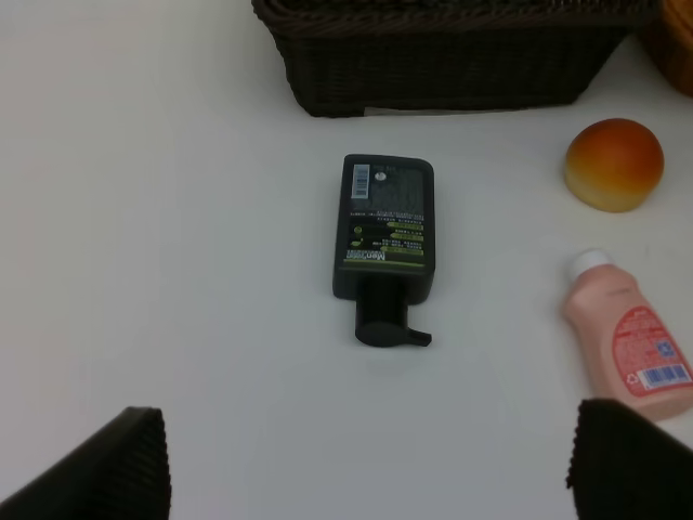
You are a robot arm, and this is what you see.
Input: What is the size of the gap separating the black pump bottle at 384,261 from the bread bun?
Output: 10.7 cm
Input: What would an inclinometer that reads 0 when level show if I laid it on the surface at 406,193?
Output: 2°
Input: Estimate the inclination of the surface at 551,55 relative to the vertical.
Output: 9°
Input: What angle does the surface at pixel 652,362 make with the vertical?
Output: 83°
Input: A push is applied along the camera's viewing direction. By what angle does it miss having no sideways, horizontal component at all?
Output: 35°
